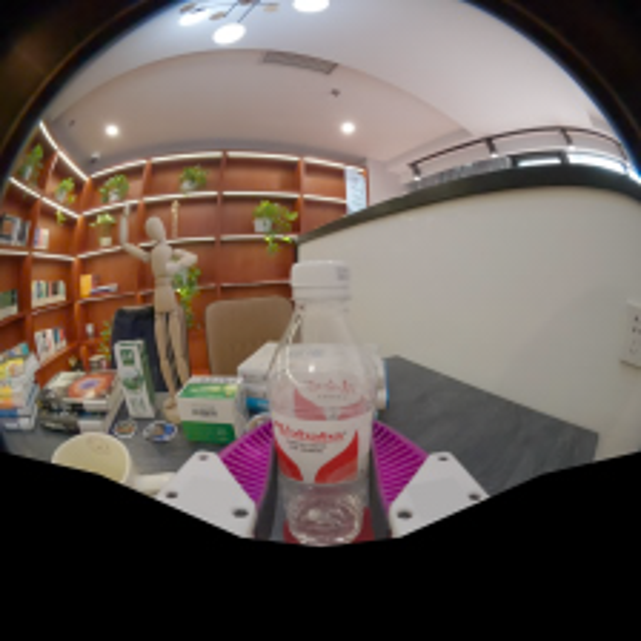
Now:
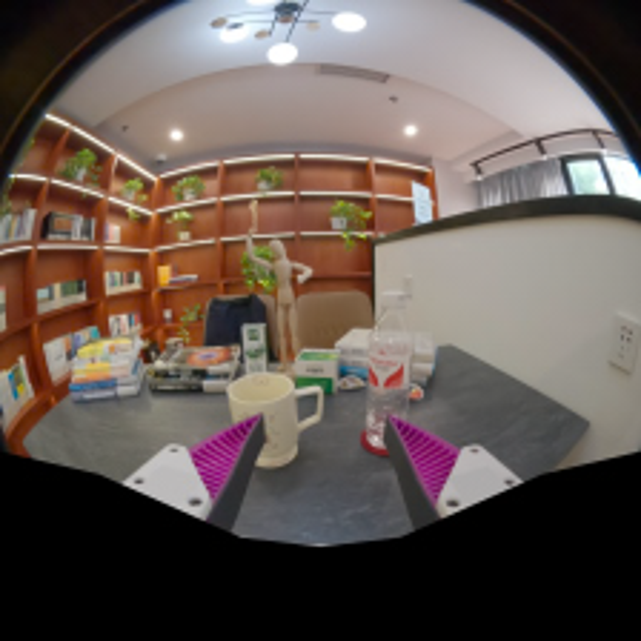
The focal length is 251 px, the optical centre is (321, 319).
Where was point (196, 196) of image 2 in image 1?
[120, 197]
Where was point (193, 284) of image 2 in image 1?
[112, 295]
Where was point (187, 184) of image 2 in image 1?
[113, 184]
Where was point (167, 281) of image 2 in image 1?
[88, 292]
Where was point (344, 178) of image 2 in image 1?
[272, 178]
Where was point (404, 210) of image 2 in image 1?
[333, 211]
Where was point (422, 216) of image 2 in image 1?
[355, 205]
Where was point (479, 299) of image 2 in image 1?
[435, 296]
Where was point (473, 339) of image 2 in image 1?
[428, 347]
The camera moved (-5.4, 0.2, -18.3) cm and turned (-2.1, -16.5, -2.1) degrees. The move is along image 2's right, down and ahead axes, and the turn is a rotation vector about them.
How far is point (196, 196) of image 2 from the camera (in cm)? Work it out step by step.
Same point in image 1: (120, 197)
Lens distortion: too large to triangulate
Depth by eye ≈ 215.5 cm
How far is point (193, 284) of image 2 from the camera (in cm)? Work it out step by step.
Same point in image 1: (112, 295)
Lens distortion: too large to triangulate
Depth by eye ≈ 242.1 cm
